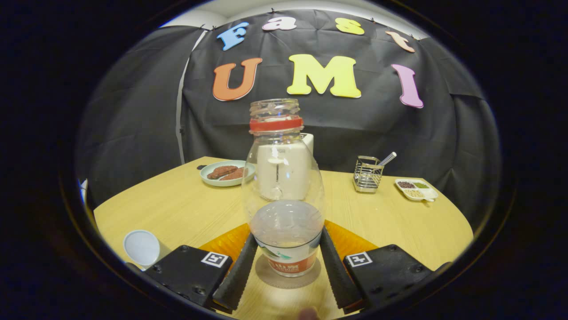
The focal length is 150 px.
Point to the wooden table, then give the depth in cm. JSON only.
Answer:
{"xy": [177, 209], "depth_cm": 28.7}

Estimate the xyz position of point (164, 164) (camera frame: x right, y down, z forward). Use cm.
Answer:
(-83.2, -1.1, 71.3)

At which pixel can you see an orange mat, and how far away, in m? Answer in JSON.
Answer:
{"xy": [226, 242], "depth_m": 0.094}

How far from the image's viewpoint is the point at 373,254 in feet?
0.21

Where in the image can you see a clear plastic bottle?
(284,178)

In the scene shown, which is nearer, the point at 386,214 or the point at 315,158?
the point at 386,214

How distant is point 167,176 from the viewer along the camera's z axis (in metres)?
0.48

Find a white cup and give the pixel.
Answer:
(141,247)

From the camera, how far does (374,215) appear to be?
278 millimetres

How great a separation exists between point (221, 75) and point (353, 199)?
1002mm

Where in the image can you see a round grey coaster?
[266,278]

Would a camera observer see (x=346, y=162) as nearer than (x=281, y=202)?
No

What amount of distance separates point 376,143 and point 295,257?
2.056 feet

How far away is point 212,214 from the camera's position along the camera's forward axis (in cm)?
28.8

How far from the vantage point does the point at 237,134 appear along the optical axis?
0.72 metres

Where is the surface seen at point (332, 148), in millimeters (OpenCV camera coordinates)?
(192, -84, 609)

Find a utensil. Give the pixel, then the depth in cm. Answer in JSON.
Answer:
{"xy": [368, 174], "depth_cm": 37.4}

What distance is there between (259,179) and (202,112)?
36.51 inches

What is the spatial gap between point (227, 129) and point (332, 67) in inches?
25.88

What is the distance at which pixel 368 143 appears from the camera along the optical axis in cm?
56.4

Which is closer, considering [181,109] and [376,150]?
[376,150]

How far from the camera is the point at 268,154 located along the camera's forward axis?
0.09 metres

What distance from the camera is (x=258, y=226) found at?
9.7cm
